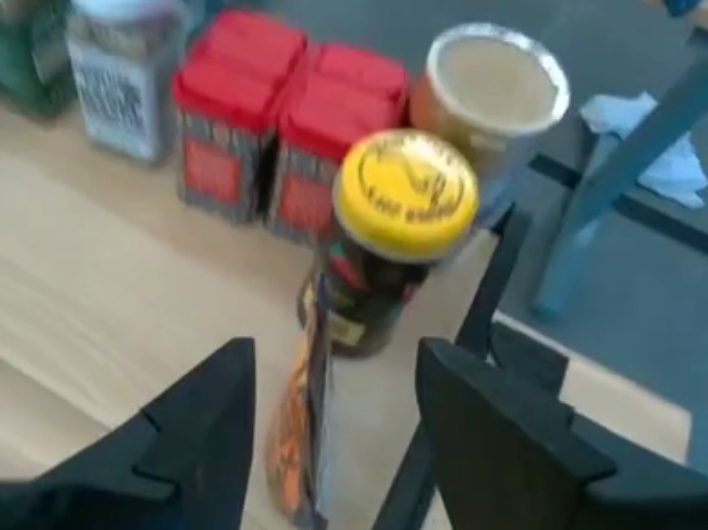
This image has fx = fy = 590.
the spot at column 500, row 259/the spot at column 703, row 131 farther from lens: The spot at column 703, row 131
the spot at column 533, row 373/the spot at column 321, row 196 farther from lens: The spot at column 533, row 373
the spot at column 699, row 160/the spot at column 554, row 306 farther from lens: The spot at column 699, row 160
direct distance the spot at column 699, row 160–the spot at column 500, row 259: 1.89 metres
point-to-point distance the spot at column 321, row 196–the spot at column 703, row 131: 2.09 metres
